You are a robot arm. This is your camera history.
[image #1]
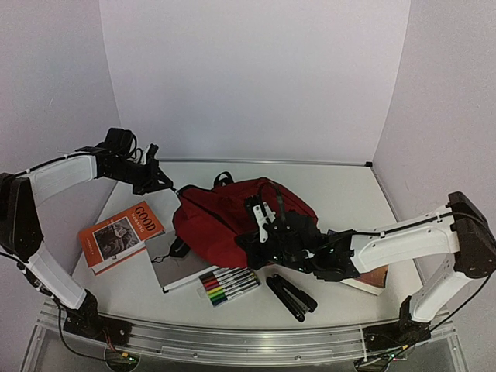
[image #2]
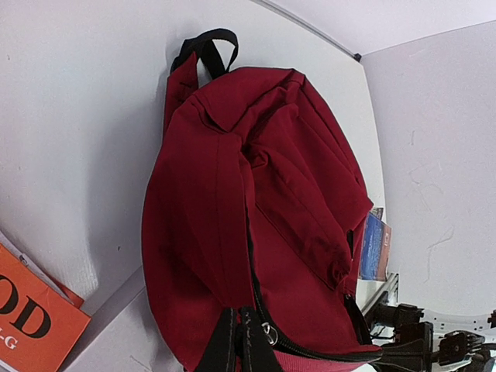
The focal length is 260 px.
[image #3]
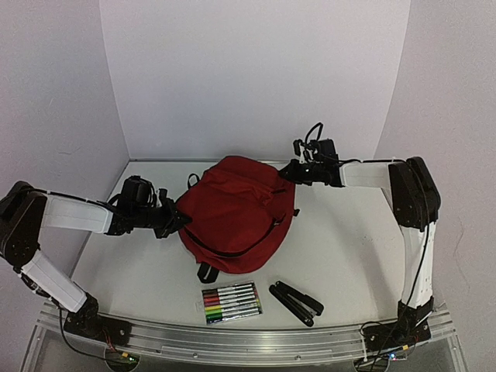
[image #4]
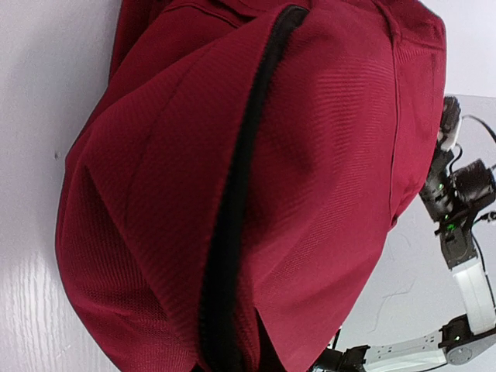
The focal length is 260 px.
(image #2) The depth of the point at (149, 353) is 20 cm.
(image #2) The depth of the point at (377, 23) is 55 cm.
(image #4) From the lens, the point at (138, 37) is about 14 cm away.
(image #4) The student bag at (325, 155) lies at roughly 9 cm from the camera.
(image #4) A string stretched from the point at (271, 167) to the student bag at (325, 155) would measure 2 cm.
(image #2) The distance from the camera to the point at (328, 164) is 36 cm.
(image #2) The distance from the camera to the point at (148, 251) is 18 cm.
